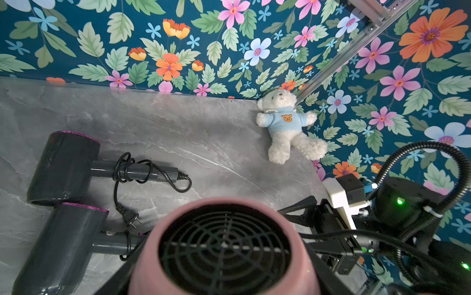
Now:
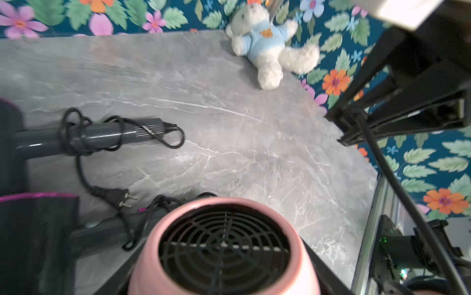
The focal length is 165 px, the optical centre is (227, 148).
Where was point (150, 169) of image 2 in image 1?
[158, 203]
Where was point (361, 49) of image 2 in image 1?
[372, 155]
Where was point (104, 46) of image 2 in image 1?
[162, 102]
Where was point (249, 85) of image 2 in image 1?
[260, 153]
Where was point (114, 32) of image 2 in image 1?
[172, 91]
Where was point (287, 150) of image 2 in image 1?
hidden
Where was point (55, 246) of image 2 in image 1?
[86, 241]
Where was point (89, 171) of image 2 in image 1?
[120, 192]
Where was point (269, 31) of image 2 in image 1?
[290, 116]
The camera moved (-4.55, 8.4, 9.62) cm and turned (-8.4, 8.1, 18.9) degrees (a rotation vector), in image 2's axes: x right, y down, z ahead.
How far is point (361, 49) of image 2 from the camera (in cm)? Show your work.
Match in image 1: (372, 155)
Lens distortion: small, but non-square pixels can throw off triangulation
Estimated depth: about 54.1 cm
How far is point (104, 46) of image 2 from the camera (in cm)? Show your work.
Match in image 1: (162, 102)
Lens distortion: small, but non-square pixels can throw off triangulation
Estimated depth: about 34.3 cm
